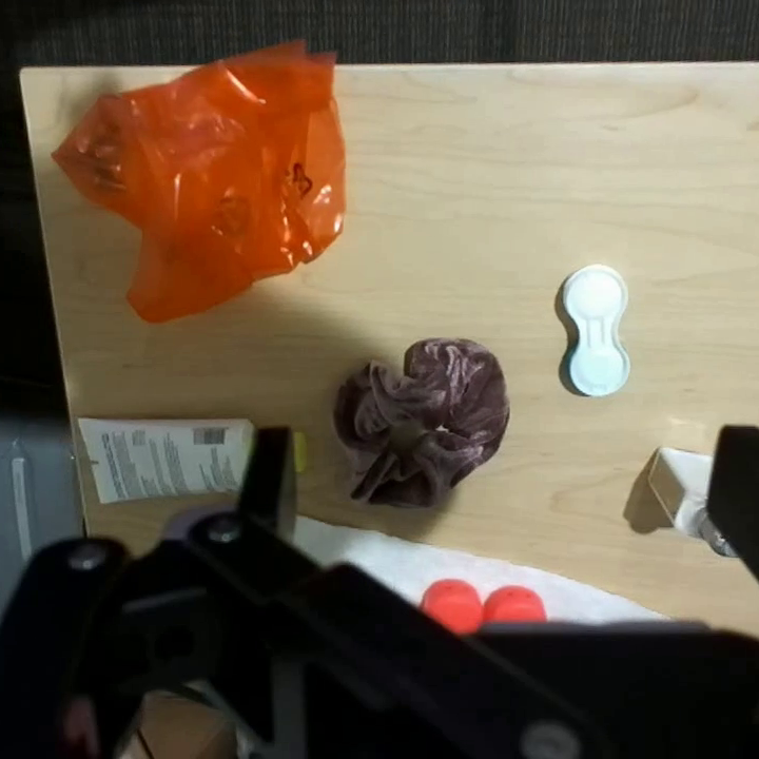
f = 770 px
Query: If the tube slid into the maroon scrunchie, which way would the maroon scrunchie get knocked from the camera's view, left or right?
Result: right
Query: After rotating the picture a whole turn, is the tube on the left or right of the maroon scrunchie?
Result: left
